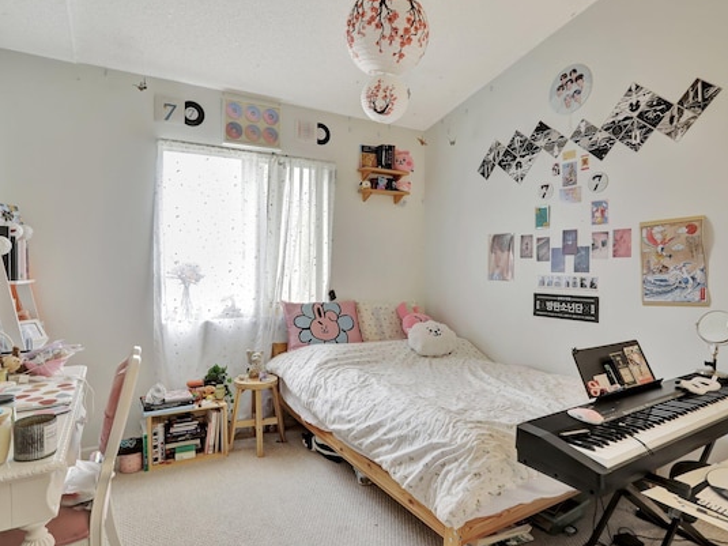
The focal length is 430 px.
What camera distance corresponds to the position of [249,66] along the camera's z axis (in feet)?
9.38

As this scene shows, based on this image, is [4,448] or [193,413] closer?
[4,448]

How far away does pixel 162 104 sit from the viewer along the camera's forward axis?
2.97 m

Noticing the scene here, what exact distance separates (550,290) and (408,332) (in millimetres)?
1086

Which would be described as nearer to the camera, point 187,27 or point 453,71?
point 187,27

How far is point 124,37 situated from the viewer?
2530 millimetres

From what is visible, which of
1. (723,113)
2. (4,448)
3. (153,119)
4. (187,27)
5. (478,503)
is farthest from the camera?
(153,119)

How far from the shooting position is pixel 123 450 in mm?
2672

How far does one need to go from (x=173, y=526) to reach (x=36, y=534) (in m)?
1.15

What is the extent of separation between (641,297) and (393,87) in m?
1.76

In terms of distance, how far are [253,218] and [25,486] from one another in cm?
240

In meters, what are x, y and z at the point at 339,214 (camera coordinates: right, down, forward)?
(-0.20, -0.49, 3.61)

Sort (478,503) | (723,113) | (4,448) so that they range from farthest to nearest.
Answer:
(723,113), (478,503), (4,448)

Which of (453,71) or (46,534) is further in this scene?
(453,71)

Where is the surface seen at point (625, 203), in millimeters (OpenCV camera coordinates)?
(1496, -396, 2380)

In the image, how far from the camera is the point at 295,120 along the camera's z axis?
11.2 feet

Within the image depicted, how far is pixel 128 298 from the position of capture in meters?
2.93

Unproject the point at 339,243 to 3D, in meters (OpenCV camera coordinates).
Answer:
(-0.20, -0.25, 3.61)

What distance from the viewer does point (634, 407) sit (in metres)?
1.56

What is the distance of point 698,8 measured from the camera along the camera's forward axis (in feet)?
6.81

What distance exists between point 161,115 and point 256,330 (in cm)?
165

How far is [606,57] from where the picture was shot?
248cm

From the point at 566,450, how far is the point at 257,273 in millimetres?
2523
